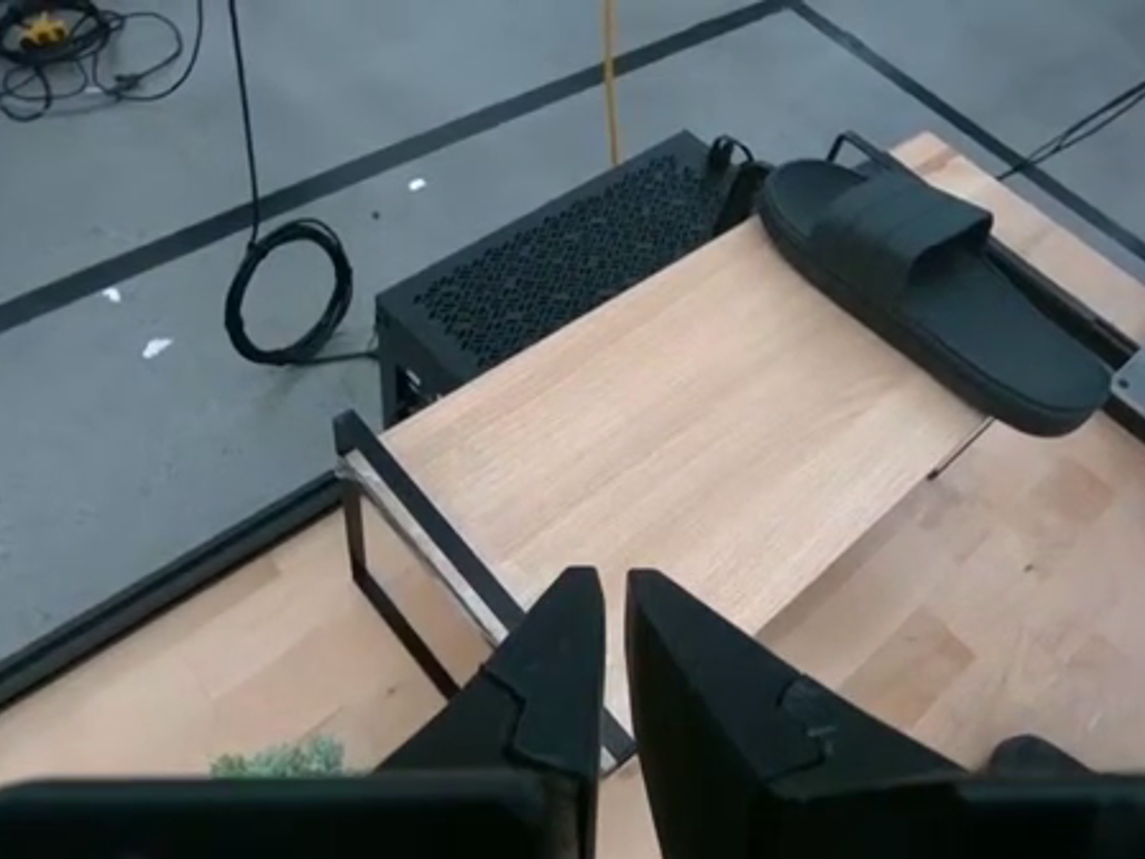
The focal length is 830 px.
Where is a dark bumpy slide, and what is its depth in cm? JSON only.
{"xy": [877, 233], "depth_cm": 47.8}
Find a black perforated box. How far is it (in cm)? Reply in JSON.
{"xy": [566, 256], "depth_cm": 110.6}
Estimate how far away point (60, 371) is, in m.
1.600
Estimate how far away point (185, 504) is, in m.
1.482
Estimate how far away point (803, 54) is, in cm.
253.7
